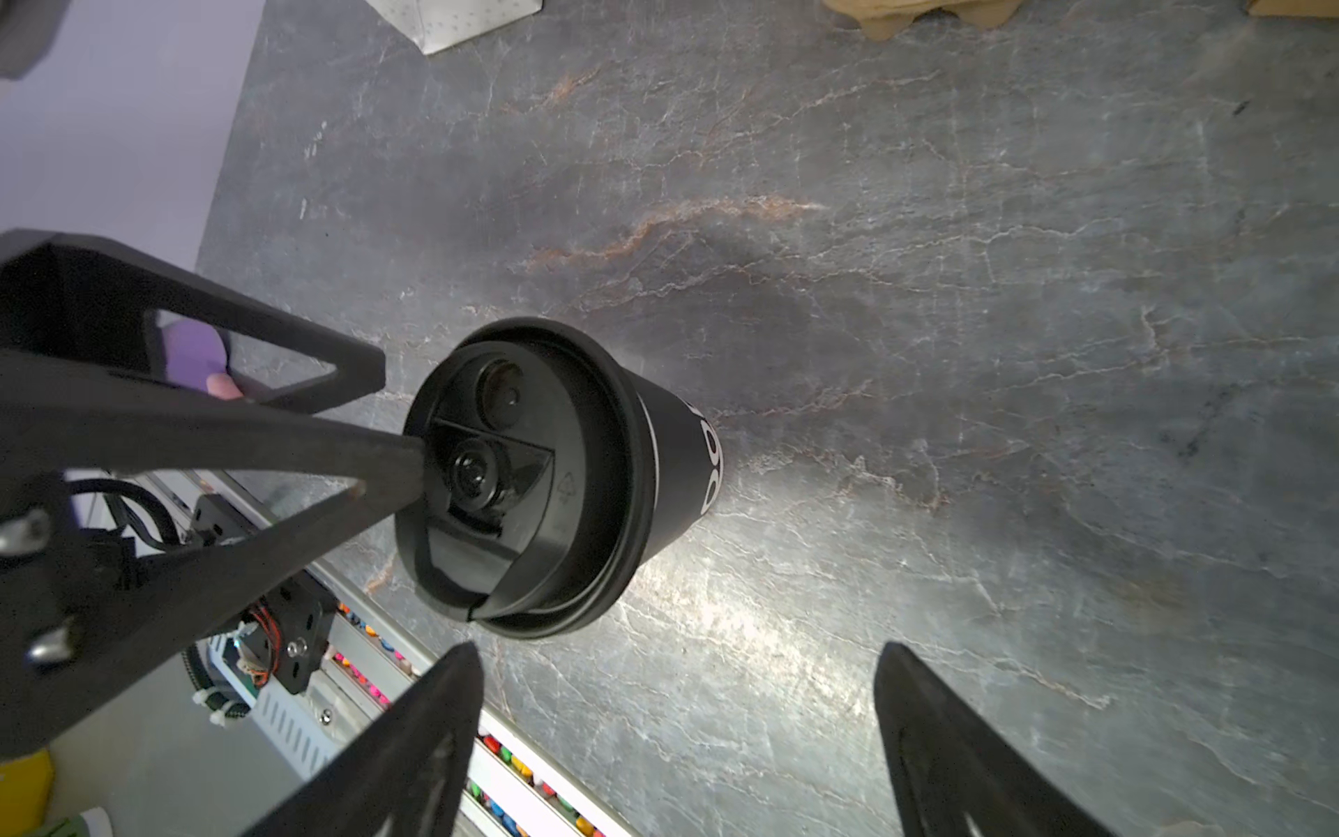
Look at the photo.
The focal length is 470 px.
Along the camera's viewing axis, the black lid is 0.117 m out.
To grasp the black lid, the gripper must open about 0.063 m.
